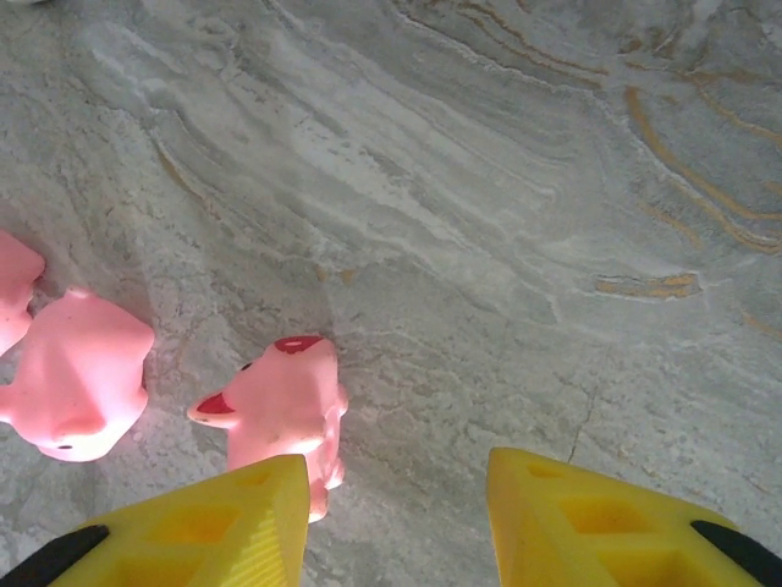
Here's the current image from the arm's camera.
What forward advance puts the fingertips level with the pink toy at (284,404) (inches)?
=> 0.8 in
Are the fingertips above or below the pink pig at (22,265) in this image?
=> below
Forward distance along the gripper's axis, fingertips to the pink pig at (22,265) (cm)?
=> 6.3 cm
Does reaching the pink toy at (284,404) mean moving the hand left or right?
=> left
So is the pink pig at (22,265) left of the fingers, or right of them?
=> left
